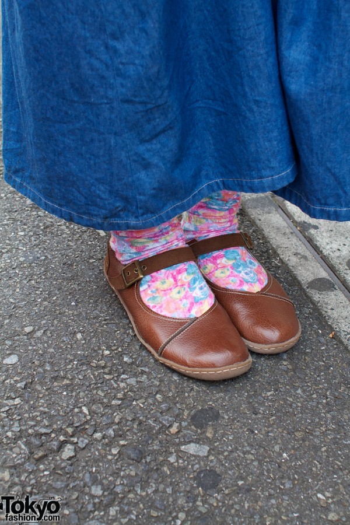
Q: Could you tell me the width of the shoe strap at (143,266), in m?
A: 0.02 metres
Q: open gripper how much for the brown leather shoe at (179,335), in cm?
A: 9 centimetres
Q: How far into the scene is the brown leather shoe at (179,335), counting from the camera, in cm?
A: 80 centimetres
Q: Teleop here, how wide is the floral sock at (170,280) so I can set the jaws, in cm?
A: 7 centimetres
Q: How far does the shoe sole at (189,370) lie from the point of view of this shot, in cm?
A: 78 centimetres
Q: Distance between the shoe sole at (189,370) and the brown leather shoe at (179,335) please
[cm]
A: 4 centimetres
